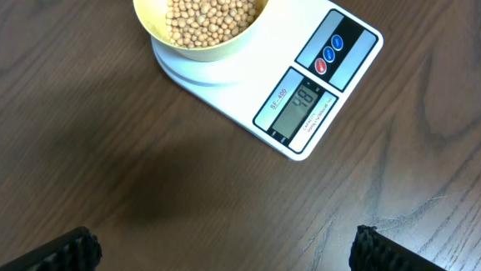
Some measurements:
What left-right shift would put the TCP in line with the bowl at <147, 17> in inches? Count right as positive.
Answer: -2.7
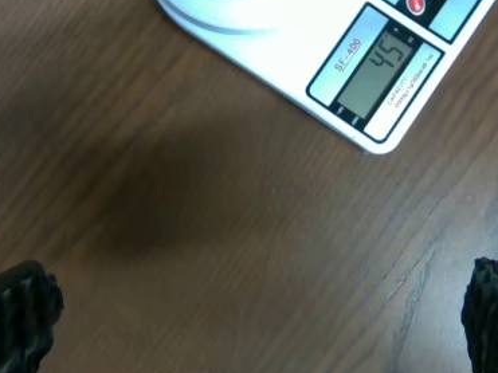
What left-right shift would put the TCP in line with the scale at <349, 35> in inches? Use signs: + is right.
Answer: +2.0
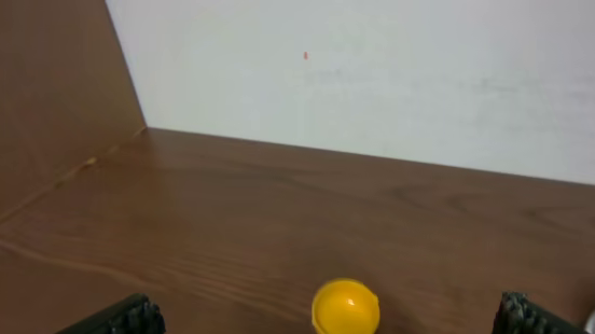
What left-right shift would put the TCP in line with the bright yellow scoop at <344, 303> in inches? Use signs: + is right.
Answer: +0.5
